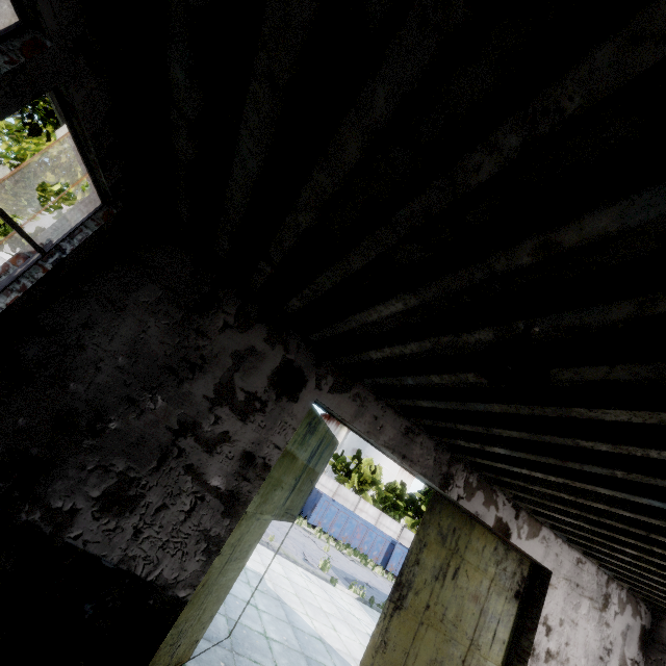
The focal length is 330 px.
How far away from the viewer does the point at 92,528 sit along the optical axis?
11.5ft

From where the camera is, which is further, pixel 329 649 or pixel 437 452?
pixel 329 649

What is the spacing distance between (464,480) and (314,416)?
107 inches

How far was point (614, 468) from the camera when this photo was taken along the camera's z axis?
10.1 ft

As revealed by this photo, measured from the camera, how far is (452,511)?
5695mm

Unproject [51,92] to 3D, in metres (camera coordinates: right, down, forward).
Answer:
(-1.89, -1.62, 2.24)

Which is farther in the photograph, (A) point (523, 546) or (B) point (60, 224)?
(A) point (523, 546)

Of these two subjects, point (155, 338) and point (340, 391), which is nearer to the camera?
point (155, 338)

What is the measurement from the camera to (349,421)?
16.0ft

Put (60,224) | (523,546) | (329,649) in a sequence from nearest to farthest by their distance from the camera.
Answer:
(60,224)
(523,546)
(329,649)

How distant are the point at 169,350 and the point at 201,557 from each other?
2450mm

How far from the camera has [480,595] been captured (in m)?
5.67

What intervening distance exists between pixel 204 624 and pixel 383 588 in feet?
62.9

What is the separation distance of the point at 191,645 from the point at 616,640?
25.6ft

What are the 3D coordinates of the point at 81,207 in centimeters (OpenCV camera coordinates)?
(-267, -133, 354)

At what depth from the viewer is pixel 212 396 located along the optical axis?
4180 mm

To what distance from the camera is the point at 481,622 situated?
5594 millimetres

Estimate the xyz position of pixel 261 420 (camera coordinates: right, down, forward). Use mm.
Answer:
(-937, 1155, 4375)

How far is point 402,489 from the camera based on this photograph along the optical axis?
40594mm

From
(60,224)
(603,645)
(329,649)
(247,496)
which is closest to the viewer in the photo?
(60,224)

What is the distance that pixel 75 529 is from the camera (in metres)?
3.46

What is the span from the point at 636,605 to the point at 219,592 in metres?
8.29

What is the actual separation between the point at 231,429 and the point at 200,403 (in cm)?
51
